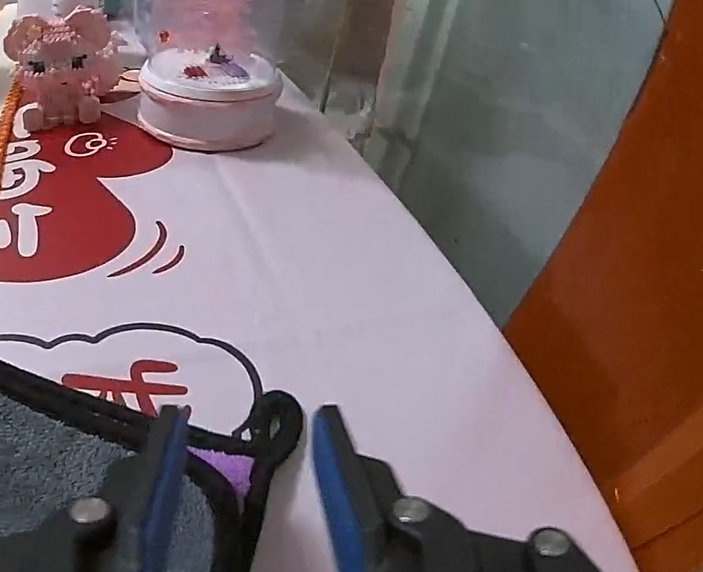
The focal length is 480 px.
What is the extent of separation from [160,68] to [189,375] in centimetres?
22.9

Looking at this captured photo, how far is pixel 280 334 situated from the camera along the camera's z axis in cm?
21.5

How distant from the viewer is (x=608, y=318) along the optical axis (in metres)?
0.22

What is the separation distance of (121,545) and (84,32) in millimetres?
340

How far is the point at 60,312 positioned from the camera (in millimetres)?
186

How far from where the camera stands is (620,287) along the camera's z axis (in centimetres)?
21.4

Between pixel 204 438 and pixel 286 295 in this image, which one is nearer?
pixel 204 438

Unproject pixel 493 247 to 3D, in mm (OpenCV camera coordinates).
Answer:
(126, -33, 408)

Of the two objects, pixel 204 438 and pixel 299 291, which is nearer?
pixel 204 438

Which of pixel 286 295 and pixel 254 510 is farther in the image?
pixel 286 295

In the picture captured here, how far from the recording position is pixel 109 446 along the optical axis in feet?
0.47

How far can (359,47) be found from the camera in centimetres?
47.2

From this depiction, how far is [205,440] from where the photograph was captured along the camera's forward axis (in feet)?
0.52

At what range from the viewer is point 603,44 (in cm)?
31.4

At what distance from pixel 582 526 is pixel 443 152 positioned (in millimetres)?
411

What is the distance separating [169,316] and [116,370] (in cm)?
3.7

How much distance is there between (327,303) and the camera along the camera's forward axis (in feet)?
0.78

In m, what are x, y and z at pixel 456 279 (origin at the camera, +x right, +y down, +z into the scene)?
(0.063, -0.004, 0.283)

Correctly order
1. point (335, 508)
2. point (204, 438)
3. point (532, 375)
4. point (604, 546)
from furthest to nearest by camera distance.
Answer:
point (532, 375)
point (604, 546)
point (204, 438)
point (335, 508)

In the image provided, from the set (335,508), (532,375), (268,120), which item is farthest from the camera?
(268,120)

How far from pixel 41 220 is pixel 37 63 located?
136 mm

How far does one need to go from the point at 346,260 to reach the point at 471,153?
26.7 cm

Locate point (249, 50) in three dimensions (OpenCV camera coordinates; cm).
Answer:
(-6.5, -16.7, 30.4)
